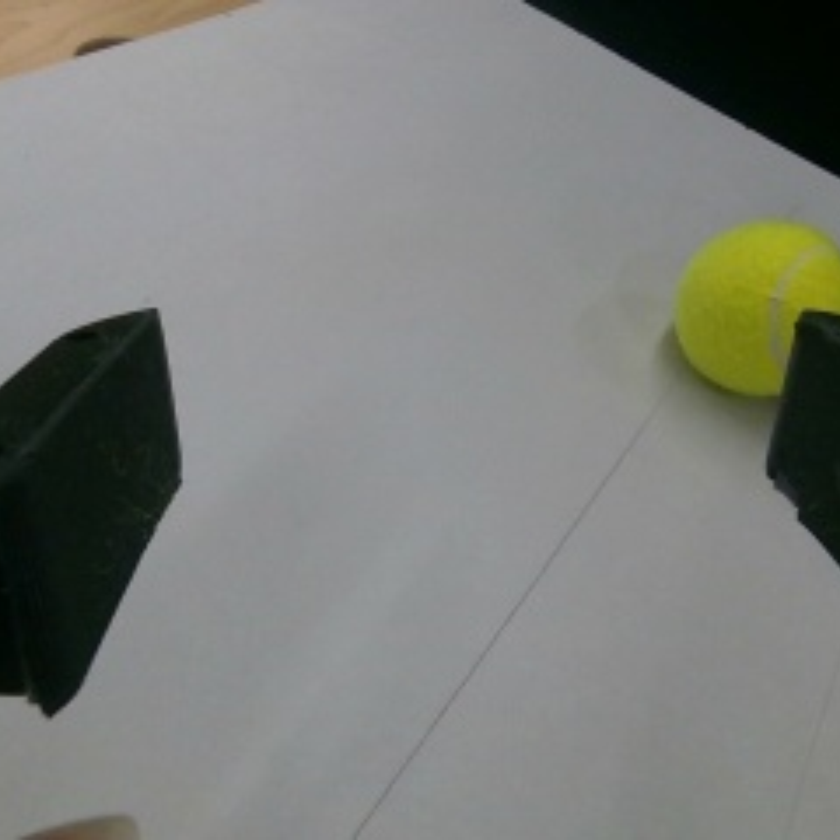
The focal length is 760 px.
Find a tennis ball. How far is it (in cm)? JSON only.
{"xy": [768, 271], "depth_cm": 26.7}
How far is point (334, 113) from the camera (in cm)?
36.9
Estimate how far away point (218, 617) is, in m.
0.198
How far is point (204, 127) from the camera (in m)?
0.335
